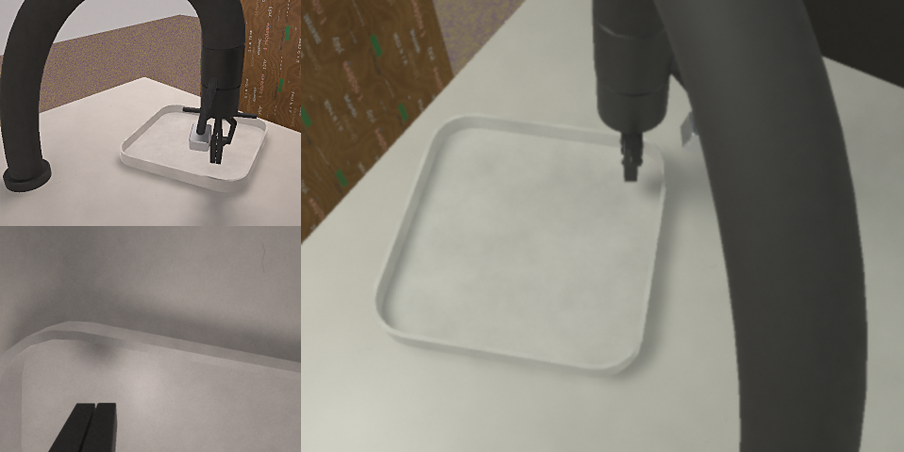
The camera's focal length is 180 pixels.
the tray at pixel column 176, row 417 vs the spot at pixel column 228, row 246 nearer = The spot at pixel column 228, row 246.
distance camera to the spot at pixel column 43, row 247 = 9.6 cm.
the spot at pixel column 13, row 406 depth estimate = 10.7 cm.
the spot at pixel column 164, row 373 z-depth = 12.1 cm.
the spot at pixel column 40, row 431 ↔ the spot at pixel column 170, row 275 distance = 14.4 cm.
